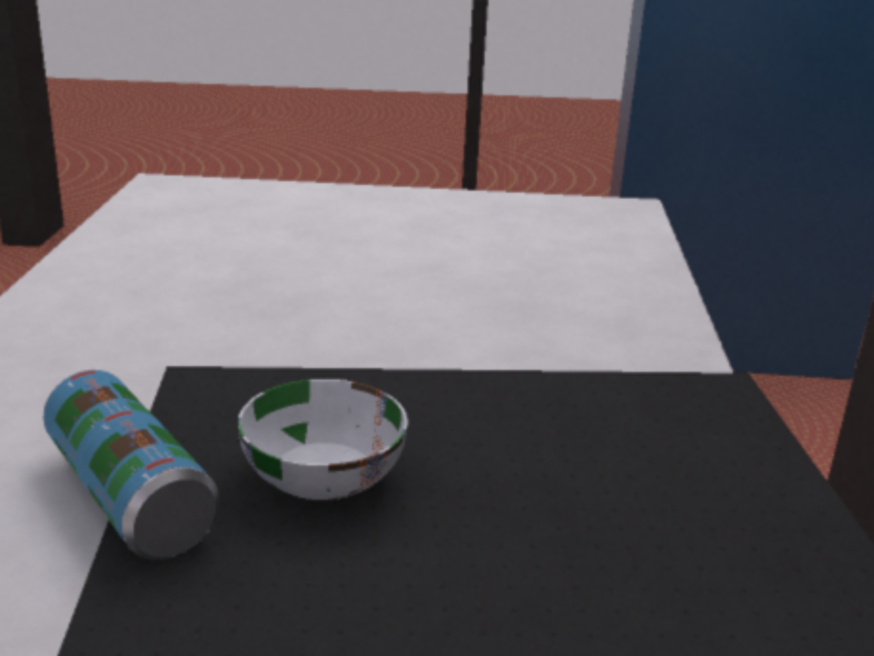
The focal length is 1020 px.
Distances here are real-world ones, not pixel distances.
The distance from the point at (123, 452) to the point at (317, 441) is 13.6 centimetres.
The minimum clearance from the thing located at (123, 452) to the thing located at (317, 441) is 2.9 centimetres.
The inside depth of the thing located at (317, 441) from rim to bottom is 3.4 centimetres.
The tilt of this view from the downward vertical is 65 degrees.
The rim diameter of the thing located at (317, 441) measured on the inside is 9.3 centimetres.
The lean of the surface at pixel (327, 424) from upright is 41 degrees.
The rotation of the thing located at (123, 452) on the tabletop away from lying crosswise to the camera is 53 degrees.
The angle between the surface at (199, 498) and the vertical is 0 degrees.
